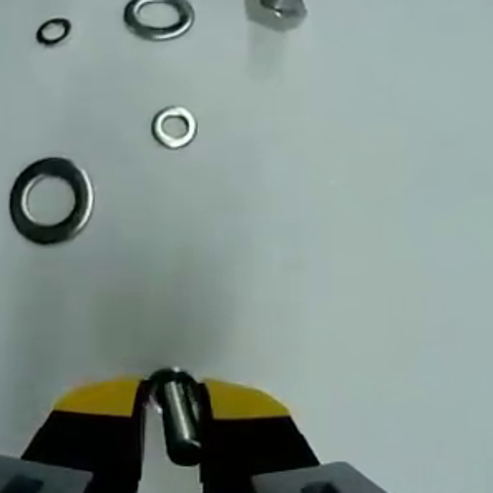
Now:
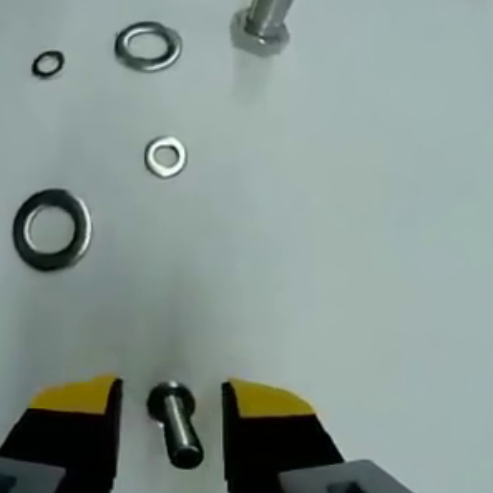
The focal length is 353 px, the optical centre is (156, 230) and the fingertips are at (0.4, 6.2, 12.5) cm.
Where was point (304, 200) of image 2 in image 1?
[319, 178]
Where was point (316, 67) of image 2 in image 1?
[333, 44]
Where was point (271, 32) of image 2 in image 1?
[287, 5]
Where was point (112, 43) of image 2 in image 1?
[121, 12]
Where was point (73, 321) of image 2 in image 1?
[73, 298]
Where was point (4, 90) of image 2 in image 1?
[7, 60]
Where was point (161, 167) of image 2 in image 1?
[170, 137]
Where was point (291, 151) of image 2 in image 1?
[306, 128]
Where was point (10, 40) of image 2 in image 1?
[16, 11]
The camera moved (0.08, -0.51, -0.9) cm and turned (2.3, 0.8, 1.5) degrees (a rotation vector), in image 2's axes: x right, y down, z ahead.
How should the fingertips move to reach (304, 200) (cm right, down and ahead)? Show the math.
In image 1: (319, 178)
Lens distortion: too large to triangulate
Depth by eye ~ 15.7 cm
Right of the camera ~ 7.0 cm
Down from the camera ~ -1.4 cm
From the fingertips = (right, down, depth) - fingertips = (7.0, -1.4, 15.7) - (0.4, 6.2, 12.5) = (6.6, -7.6, 3.2) cm
If I closed now, would that point be between the fingertips? no
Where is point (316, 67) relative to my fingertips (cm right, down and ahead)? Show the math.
In image 1: (333, 44)
Lens distortion: too large to triangulate
Depth by eye ~ 17.5 cm
Right of the camera ~ 9.3 cm
Down from the camera ~ -9.5 cm
From the fingertips = (right, down, depth) - fingertips = (9.3, -9.5, 17.5) - (0.4, 6.2, 12.5) = (8.9, -15.7, 5.0) cm
If I closed now, would that point be between the fingertips? no
